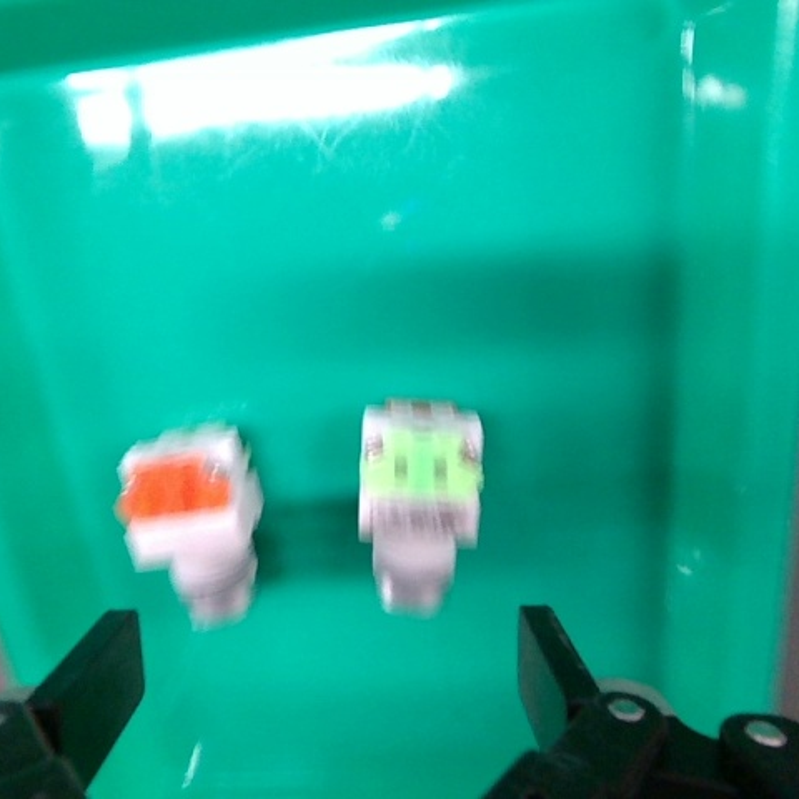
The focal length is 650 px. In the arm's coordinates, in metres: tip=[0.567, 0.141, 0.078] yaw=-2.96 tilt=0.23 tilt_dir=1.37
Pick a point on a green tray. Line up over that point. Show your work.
Green tray: at (137, 220)
Going straight down, the gripper lands at: (362, 512)
Error right in the image ≈ -0.070 m
Error up in the image ≈ 0.105 m
Image right, in the arm's axes = (cos(yaw), sin(yaw)) = (cos(-2.96), sin(-2.96)) = (-0.984, -0.181)
Image up, in the arm's axes = (-sin(yaw), cos(yaw)) = (0.181, -0.984)
Move = error right · image right + error up · image up = -0.070 · (-0.984, -0.181) + 0.105 · (0.181, -0.984) = (0.088, -0.091) m
Target = tip + move = (0.567, 0.141) + (0.088, -0.091) = (0.655, 0.050) m
Distance to move = √(0.088² + (-0.091)²) = 0.127 m
Lined up already (within 0.02 m)? 0.127 ≥ 0.02, so no
